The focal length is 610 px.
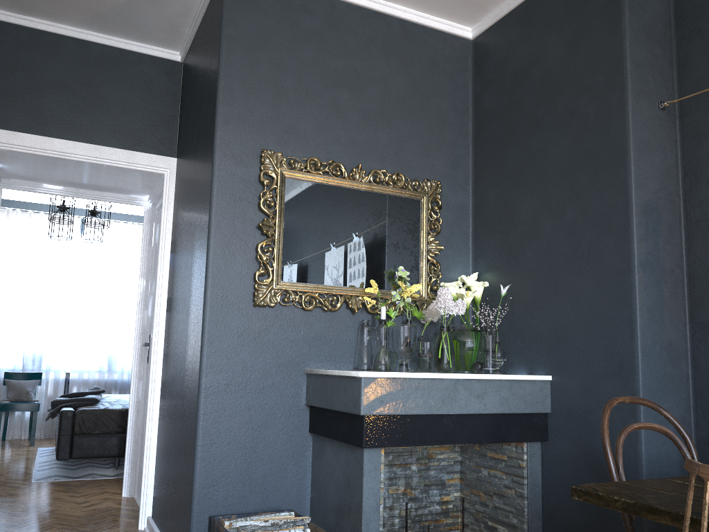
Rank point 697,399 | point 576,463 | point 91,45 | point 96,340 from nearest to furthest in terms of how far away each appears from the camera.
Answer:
point 697,399 < point 576,463 < point 91,45 < point 96,340

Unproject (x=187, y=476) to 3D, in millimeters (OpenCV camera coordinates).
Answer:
(-770, 922, 2825)

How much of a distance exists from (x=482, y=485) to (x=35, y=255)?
259 inches

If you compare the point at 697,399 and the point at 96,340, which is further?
the point at 96,340

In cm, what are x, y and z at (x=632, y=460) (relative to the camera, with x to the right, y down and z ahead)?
(110, 73, 243)

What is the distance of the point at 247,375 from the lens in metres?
2.86

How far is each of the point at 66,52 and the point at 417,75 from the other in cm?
215

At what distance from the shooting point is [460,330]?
122 inches

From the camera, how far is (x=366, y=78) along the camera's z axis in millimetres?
3339

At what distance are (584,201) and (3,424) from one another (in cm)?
720

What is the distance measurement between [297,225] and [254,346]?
63 cm

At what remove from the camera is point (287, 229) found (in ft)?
9.88

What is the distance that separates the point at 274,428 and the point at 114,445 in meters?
2.93

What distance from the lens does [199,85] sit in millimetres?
3419

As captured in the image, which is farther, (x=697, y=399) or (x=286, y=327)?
(x=286, y=327)

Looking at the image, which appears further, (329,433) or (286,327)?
(286,327)

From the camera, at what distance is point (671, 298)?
2570 mm

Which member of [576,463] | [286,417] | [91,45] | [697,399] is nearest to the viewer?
[697,399]

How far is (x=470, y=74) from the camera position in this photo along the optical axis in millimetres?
3661

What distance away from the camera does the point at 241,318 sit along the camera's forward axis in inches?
113

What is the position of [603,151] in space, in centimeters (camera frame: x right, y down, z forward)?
(110, -55, 270)

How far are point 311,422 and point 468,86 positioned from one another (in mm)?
2146

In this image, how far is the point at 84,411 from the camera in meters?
5.24
